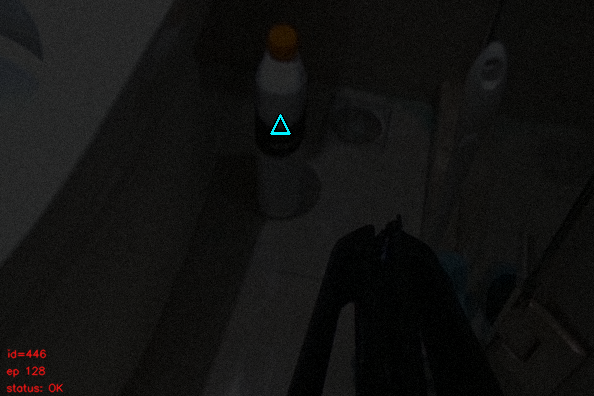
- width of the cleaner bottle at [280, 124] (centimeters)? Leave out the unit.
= 5.9
